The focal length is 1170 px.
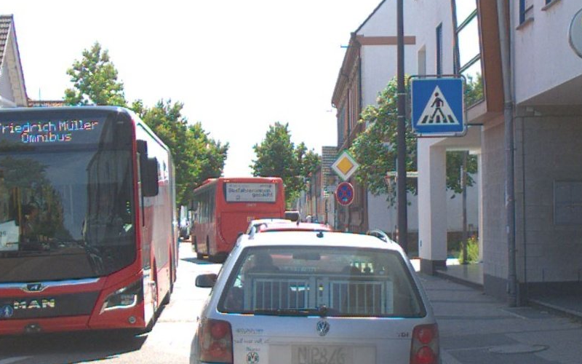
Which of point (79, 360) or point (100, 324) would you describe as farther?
point (100, 324)

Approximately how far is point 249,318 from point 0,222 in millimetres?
10439

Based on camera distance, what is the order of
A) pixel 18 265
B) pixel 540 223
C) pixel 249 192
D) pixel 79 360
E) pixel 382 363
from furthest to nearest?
pixel 249 192, pixel 540 223, pixel 18 265, pixel 79 360, pixel 382 363

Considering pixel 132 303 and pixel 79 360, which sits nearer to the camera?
pixel 79 360

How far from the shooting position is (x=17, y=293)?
14.4 meters

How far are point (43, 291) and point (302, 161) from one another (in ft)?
133

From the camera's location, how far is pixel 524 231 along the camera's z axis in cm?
1927

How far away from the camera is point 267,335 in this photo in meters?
7.28

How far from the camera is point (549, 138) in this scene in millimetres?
19324

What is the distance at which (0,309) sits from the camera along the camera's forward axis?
47.0ft

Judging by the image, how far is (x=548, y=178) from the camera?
760 inches

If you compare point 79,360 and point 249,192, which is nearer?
point 79,360

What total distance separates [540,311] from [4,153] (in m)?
8.32

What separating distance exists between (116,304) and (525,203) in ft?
25.6

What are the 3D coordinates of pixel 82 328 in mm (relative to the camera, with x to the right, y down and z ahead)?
(-2561, 1719, 14498)

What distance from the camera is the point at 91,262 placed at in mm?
14457

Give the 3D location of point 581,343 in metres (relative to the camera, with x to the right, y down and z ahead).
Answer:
(3.39, 1.79, 13.57)

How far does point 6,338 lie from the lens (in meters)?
16.6

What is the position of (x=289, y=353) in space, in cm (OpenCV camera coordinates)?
(-1, 102, 732)

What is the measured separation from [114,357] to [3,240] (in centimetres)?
203

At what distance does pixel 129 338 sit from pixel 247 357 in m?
8.79

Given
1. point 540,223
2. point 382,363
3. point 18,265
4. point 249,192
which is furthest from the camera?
point 249,192

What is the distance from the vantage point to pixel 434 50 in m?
28.9
